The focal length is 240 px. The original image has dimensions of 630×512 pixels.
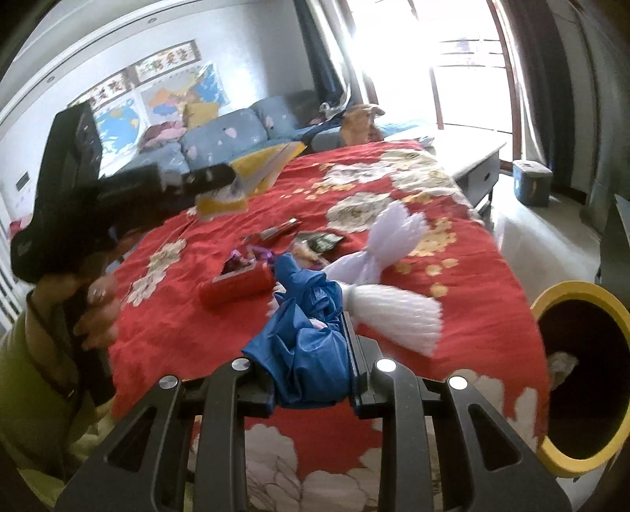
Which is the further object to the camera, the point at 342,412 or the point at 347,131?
the point at 347,131

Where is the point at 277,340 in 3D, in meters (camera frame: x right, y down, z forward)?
(-0.013, 0.029, 0.084)

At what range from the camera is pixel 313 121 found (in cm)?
250.6

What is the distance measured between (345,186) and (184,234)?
0.38m

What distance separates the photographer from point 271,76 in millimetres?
2500

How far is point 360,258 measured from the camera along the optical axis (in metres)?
0.22

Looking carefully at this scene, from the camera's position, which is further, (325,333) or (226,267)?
(226,267)

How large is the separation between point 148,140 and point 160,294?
8.736 feet

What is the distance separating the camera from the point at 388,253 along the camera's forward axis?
22.2cm

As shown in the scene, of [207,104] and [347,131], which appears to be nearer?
[347,131]

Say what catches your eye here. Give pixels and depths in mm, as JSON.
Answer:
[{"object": "red rectangular packet", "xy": [236, 284], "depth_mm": 269}, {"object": "red floral-print tablecloth", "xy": [177, 335], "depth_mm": 248}, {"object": "dark wrapper", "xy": [321, 241], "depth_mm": 285}]

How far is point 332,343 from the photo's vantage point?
3.28 inches

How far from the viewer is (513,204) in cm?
114.7

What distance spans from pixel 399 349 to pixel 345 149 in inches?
26.19

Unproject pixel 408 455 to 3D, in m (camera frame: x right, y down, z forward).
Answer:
(0.023, 0.047, 0.041)

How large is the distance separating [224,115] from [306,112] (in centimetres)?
100.0

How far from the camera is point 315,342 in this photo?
85mm

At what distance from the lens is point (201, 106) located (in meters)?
2.18
